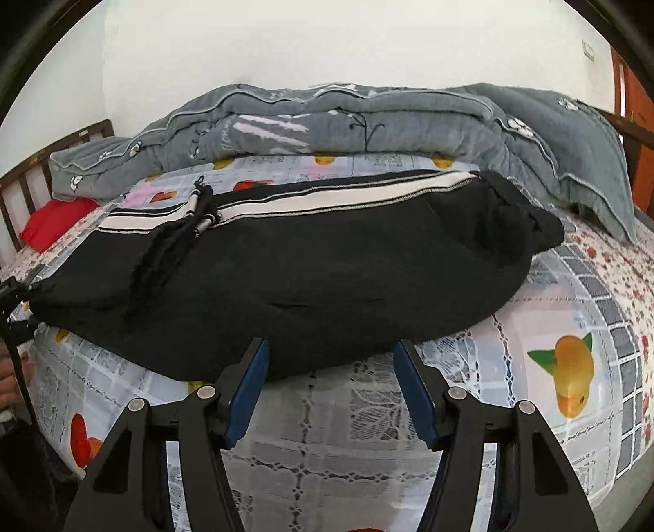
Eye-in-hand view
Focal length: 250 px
1. please estimate depth for the surface at x=419, y=118
(in inches) Just the number.
15.6
2. Tell me the depth offset from the surface at x=374, y=494 to the surface at x=340, y=213. (in inches) Just the number.
6.4
3. Which is nearest the camera out of the surface at x=442, y=140 and the surface at x=458, y=422?
surface at x=458, y=422
4. How far is the surface at x=254, y=79 from me, looking through this camera in inches? Just the number.
24.6
5. How far does the camera sit from the surface at x=397, y=289 in inches? Just the number.
6.6
6. Judging from the image, how far is the surface at x=254, y=79 from the surface at x=397, y=289 in inches? Just the number.
34.4
